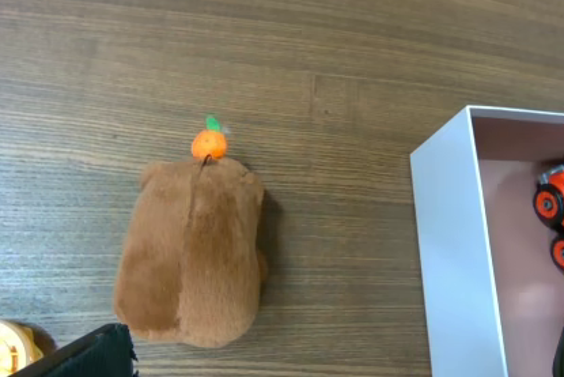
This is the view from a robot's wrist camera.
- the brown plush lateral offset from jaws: 7.4 cm to the left
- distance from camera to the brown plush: 21.4 cm
